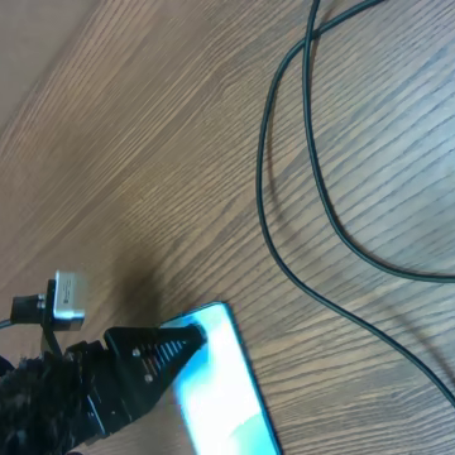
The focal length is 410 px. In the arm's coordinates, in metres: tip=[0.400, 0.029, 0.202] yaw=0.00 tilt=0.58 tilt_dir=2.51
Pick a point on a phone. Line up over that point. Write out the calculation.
Phone: at (215, 387)
Spot straight below the gripper: (422, 249)
Error right in the image ≈ -0.172 m
Error up in the image ≈ -0.139 m
Image right, in the arm's axes = (cos(yaw), sin(yaw)) = (cos(0.00), sin(0.00)) = (1.000, 0.000)
Image up, in the arm's axes = (-sin(yaw), cos(yaw)) = (0.000, 1.000)
Move = error right × image right + error up × image up = -0.172 × (1.000, 0.000) + (-0.139) × (0.000, 1.000) = (-0.172, -0.139) m
Target = tip + move = (0.400, 0.029) + (-0.172, -0.139) = (0.228, -0.110) m
Distance to move = √((-0.172)² + (-0.139)²) = 0.221 m
Already lined up (within 0.02 m)? 0.221 ≥ 0.02, so no
